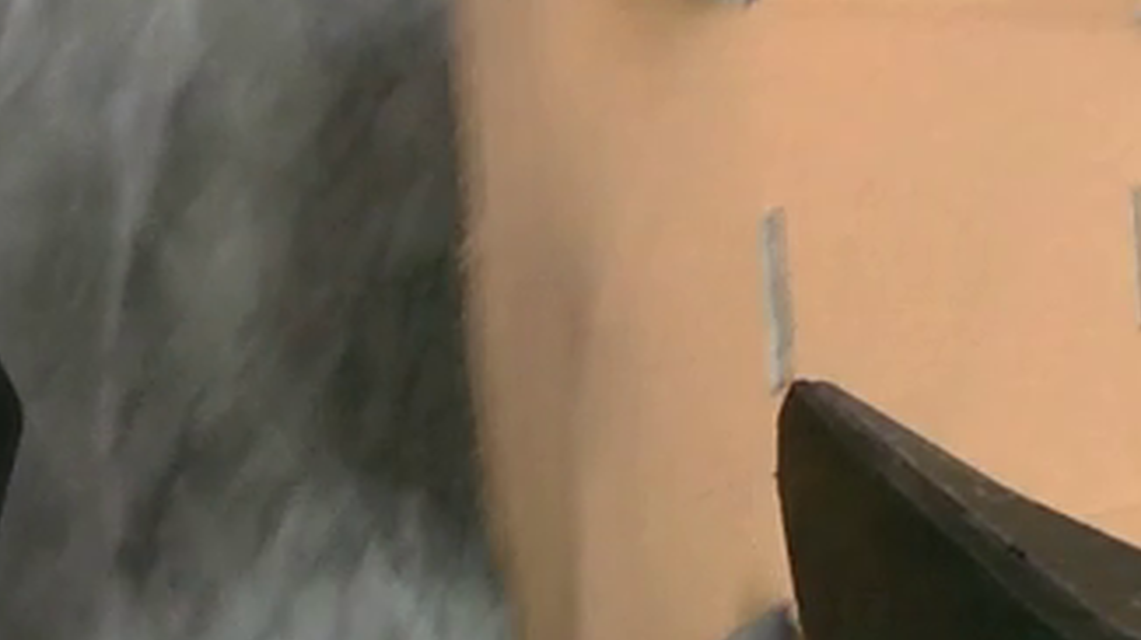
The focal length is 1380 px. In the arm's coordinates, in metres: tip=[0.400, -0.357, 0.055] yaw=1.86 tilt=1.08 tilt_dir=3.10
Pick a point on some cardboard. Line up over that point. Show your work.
Cardboard: pixel (1027, 166)
Going straight down, the gripper lands at: (253, 401)
Offset right in the image ≈ 0.159 m
Offset up in the image ≈ 0.047 m
Image right, in the arm's axes = (cos(yaw), sin(yaw)) = (cos(1.86), sin(1.86)) = (-0.285, 0.958)
Image up, in the arm's axes = (-sin(yaw), cos(yaw)) = (-0.958, -0.285)
Move = offset right × image right + offset up × image up = 0.159 × (-0.285, 0.958) + 0.047 × (-0.958, -0.285) = (-0.090, 0.139) m
Target = tip + move = (0.400, -0.357) + (-0.090, 0.139) = (0.310, -0.218) m
Distance to move = √((-0.090)² + 0.139²) = 0.166 m
Lined up already (within 0.02 m)? 0.166 ≥ 0.02, so no
